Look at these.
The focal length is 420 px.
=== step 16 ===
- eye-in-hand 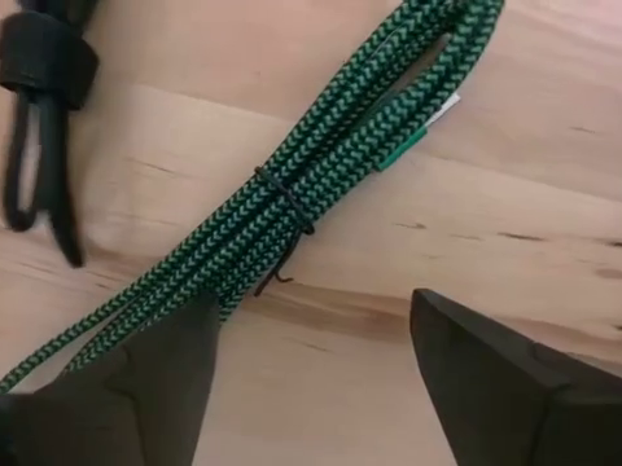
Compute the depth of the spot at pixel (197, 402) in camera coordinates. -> roughly 3.3 inches
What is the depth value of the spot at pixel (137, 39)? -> roughly 4.3 inches
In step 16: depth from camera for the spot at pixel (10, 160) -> roughly 3.8 inches
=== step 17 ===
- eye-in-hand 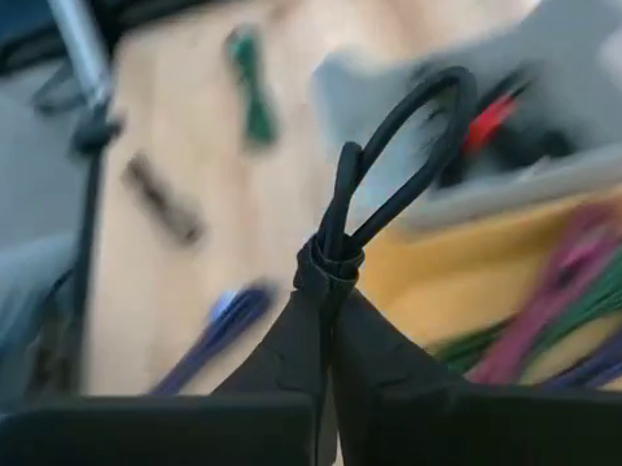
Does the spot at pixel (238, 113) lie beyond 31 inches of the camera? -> no
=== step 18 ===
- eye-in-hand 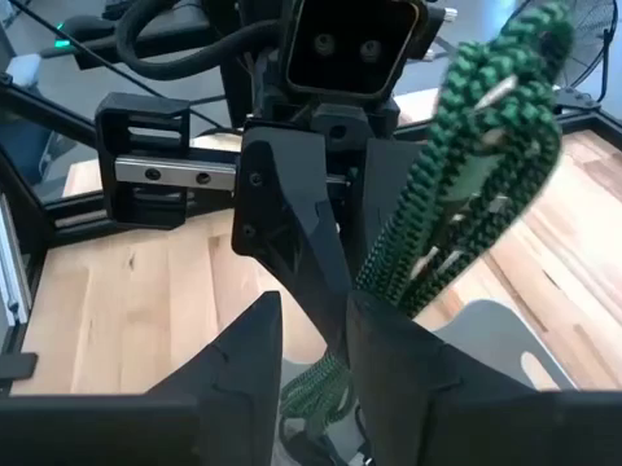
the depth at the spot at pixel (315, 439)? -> roughly 11.5 inches
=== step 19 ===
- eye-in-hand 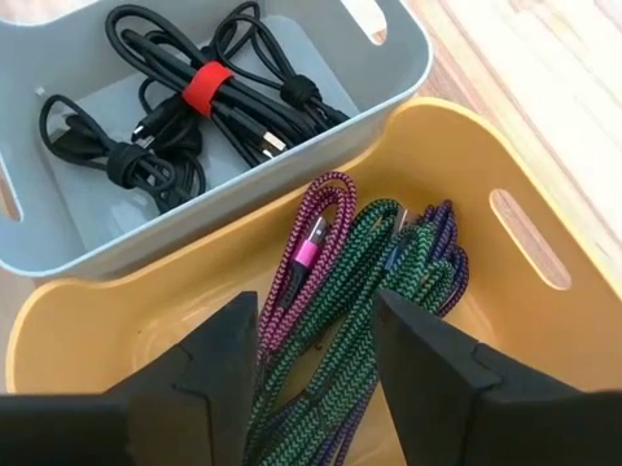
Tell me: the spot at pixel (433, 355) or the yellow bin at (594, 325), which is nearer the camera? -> the spot at pixel (433, 355)
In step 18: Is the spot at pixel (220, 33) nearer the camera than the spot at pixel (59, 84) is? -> yes
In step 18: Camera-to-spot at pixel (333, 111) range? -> roughly 6.8 inches
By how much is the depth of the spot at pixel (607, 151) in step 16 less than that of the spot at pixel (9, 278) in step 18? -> 11.4 inches
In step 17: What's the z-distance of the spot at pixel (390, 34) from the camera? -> roughly 16.2 inches
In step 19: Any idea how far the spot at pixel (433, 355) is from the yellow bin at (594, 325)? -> roughly 4.9 inches
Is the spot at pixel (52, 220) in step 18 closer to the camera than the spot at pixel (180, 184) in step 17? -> no
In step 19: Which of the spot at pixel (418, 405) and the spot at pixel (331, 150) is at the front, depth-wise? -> the spot at pixel (418, 405)
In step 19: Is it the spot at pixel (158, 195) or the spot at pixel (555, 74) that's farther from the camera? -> the spot at pixel (555, 74)
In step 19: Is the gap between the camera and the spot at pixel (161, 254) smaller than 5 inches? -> no
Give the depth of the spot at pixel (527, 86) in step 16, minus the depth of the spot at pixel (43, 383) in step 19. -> -1.0 inches
